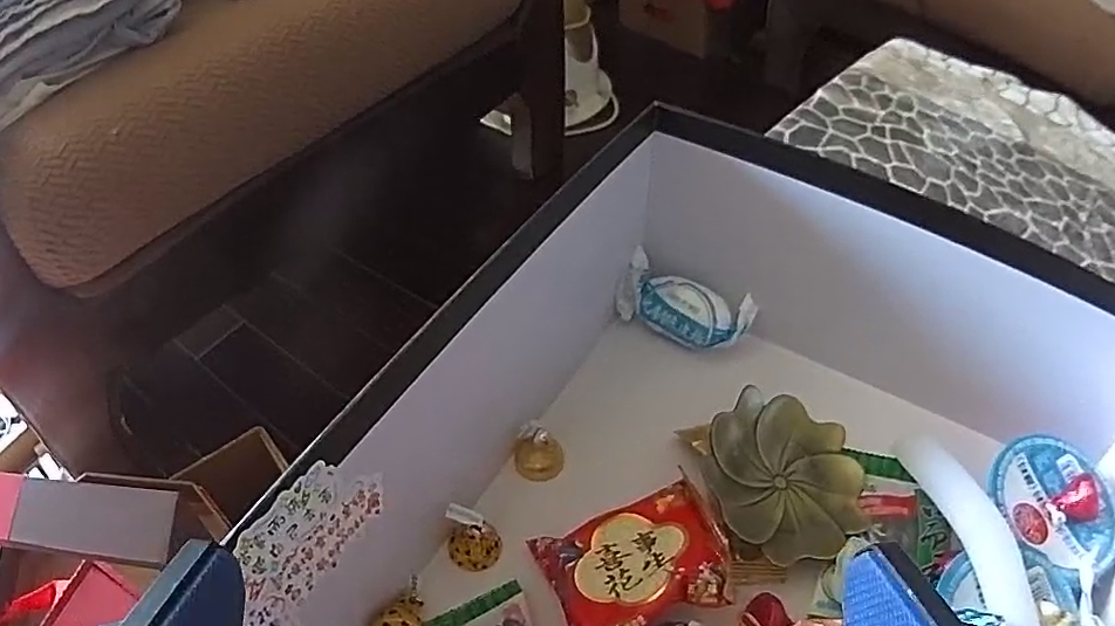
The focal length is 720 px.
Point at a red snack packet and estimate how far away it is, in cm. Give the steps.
Pixel: (652, 554)
Endpoints: (562, 609), (725, 543)
Apparent size = sqrt((725 - 562)^2 + (609 - 543)^2) = 176 px
Actual size ≈ 6.6 cm
Depth = focal length * actual size / apparent size = 720 * 6.6 / 176 = 27.0 cm
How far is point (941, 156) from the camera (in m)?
0.503
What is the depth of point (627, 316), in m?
0.371
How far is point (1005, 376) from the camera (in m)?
0.293
